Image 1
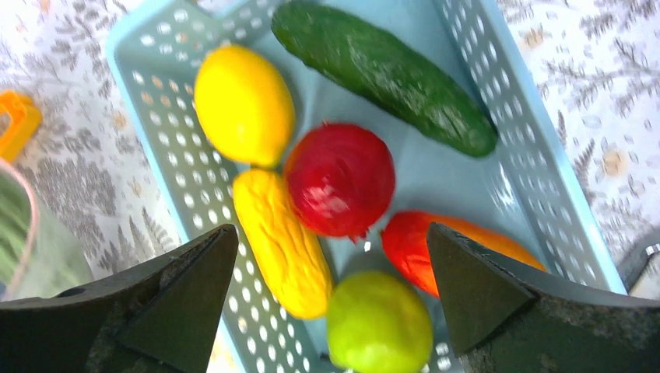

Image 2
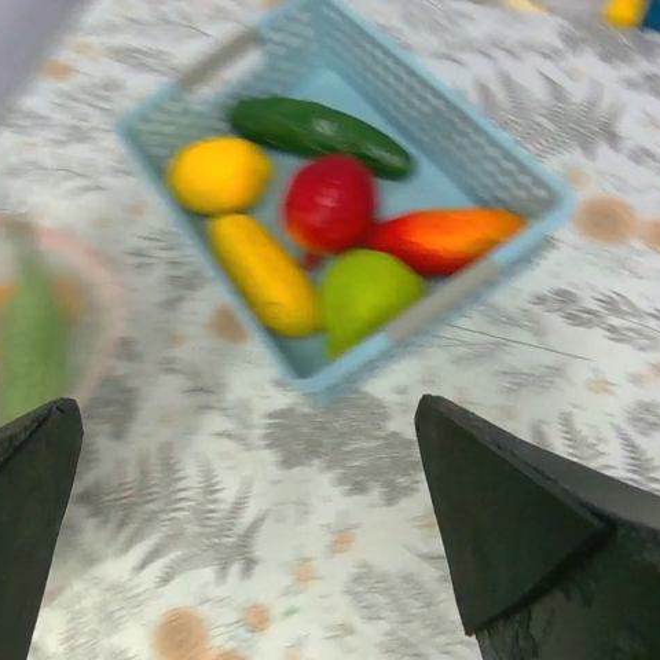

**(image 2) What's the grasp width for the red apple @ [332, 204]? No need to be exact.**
I'd say 7 cm.

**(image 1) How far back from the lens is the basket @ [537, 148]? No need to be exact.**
Its depth is about 16 cm.

